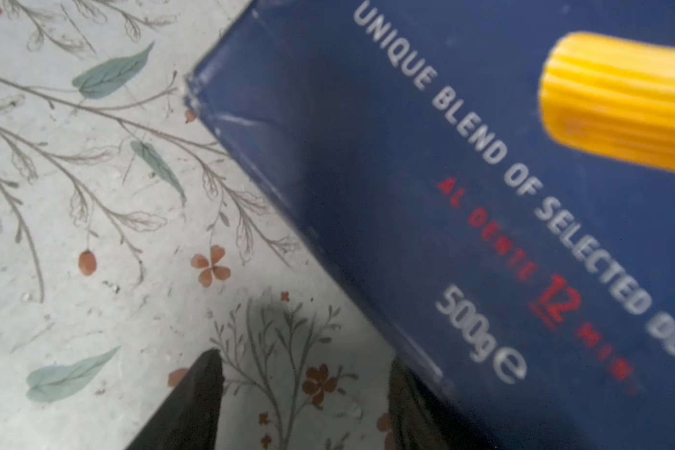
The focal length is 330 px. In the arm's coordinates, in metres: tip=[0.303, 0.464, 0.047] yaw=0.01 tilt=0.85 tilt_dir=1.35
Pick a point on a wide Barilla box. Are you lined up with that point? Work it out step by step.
Wide Barilla box: pixel (494, 90)
Going straight down, the gripper lands at: (293, 361)
Offset right in the picture ~ 0.028 m
Offset up in the picture ~ 0.058 m
Picture right, in the arm's axes = (cos(yaw), sin(yaw)) = (cos(0.01), sin(0.01)) = (1.000, 0.010)
Picture up, in the arm's axes = (-sin(yaw), cos(yaw)) = (-0.010, 1.000)
Move = offset right * picture right + offset up * picture up = 0.028 * (1.000, 0.010) + 0.058 * (-0.010, 1.000) = (0.027, 0.058) m
Target = tip + move = (0.303, 0.464) + (0.027, 0.058) = (0.330, 0.522) m
Length of the move = sqrt(0.027**2 + 0.058**2) = 0.064 m
Lined up (within 0.02 m)? 0.064 >= 0.02, so no
